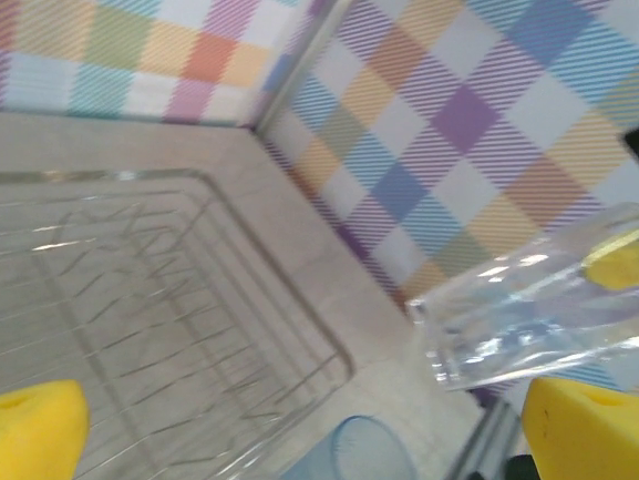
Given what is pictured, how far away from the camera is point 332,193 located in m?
0.932

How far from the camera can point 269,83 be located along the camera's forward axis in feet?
3.010

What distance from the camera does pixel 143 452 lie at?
0.378 metres

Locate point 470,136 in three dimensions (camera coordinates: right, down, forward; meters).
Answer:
(0.261, -0.179, 0.764)

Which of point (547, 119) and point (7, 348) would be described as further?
point (547, 119)

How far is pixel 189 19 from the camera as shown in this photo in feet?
2.188

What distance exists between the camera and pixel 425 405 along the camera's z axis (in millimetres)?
653

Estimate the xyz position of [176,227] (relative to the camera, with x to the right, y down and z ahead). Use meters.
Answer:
(-0.199, -0.017, 0.598)

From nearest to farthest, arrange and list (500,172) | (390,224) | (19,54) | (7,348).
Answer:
(7,348) < (19,54) < (500,172) < (390,224)

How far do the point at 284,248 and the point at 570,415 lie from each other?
0.643 m

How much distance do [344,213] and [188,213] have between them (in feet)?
1.241

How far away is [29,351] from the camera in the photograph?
0.377 meters

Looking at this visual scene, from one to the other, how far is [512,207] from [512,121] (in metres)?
0.142

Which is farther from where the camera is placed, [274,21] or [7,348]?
[274,21]

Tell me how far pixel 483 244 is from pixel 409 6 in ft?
1.467

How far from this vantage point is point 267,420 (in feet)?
1.562

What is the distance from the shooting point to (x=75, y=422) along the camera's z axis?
0.087m

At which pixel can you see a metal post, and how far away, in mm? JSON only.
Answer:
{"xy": [307, 49], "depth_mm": 875}
